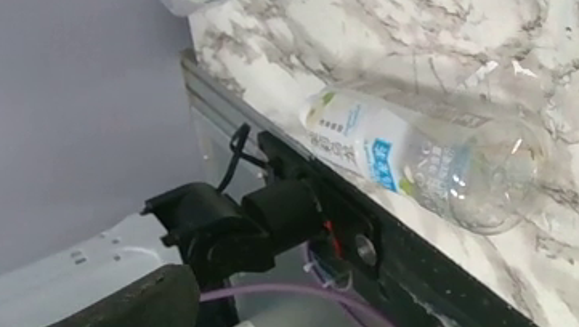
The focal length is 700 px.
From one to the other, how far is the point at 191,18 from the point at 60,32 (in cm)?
13.3

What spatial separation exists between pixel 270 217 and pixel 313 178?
57 millimetres

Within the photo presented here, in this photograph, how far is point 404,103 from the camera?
41.8cm

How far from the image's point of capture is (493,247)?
1.485ft

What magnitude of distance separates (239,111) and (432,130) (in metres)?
0.412

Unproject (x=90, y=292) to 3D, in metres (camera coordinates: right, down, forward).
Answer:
(-0.142, 0.095, 0.543)

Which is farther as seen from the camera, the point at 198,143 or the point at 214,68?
the point at 198,143

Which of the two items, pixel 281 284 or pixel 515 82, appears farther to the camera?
pixel 281 284

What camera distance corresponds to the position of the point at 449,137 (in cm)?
36.5

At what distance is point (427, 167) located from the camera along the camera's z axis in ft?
1.220

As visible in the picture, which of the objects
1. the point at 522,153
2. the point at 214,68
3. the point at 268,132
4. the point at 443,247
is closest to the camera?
the point at 522,153

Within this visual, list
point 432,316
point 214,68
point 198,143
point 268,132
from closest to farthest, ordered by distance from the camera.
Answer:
point 432,316, point 268,132, point 214,68, point 198,143

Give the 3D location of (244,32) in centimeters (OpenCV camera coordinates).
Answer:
(-3.8, -12.2, 67.9)

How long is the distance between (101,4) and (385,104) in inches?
18.36

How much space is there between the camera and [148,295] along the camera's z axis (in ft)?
0.422

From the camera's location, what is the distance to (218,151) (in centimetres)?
88.2

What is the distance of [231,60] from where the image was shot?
0.738m

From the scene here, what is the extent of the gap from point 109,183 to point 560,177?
0.636m

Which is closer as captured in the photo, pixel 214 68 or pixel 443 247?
pixel 443 247

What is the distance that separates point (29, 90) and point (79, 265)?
30.5 cm

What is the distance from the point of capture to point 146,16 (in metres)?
0.825

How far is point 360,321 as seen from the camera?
0.697 metres

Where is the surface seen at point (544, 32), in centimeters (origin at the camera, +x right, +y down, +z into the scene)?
(13.1, -6.8, 34.3)
